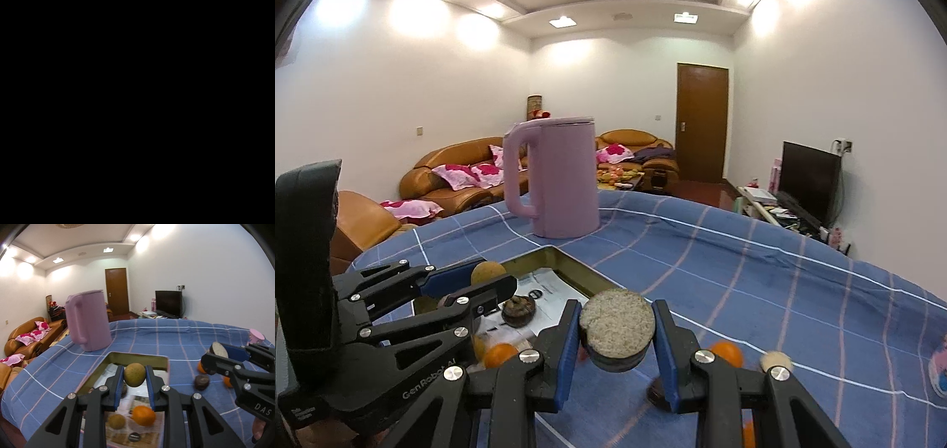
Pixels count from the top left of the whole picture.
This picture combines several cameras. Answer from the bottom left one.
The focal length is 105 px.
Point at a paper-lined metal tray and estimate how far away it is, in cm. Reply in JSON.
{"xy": [137, 357], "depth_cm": 25.3}
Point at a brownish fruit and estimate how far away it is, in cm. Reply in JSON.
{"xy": [117, 421], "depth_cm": 12.4}
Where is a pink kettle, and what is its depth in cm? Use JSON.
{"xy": [88, 320], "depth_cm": 32.4}
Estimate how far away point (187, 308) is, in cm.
153.0
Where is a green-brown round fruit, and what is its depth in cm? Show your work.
Pixel: (134, 374)
Edges: (134, 362), (134, 387)
Size in pixels = 387 - 362 = 25 px
Real size ≈ 2.7 cm
Distance from the camera = focal length · real size / size in pixels = 105 · 2.7 / 25 = 11.3 cm
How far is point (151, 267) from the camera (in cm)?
215.1
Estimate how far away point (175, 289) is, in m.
1.67
